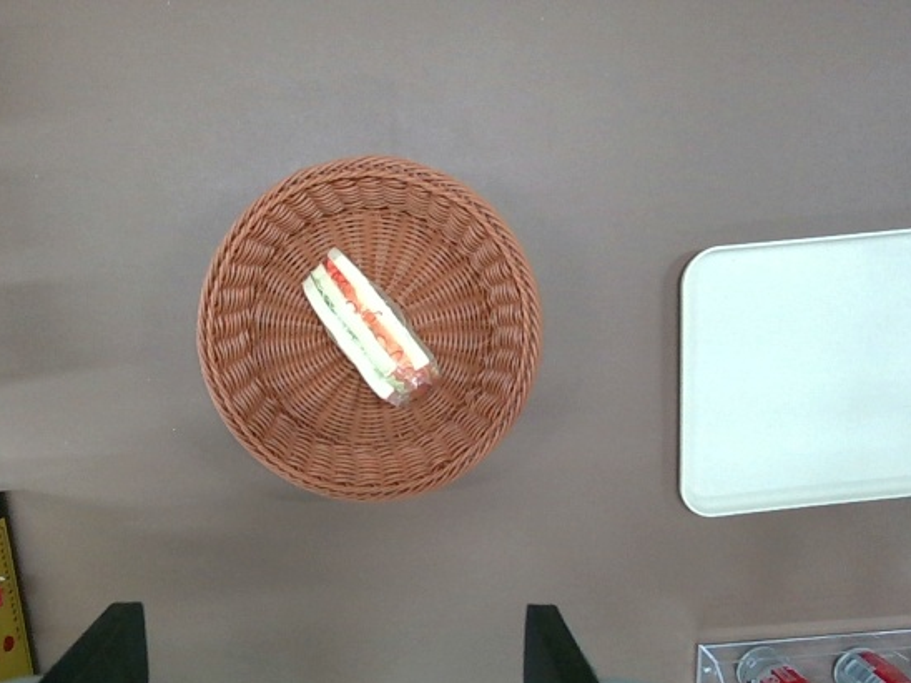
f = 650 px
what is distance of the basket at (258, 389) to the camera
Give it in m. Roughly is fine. 0.59 m
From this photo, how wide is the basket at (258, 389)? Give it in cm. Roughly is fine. 29 cm
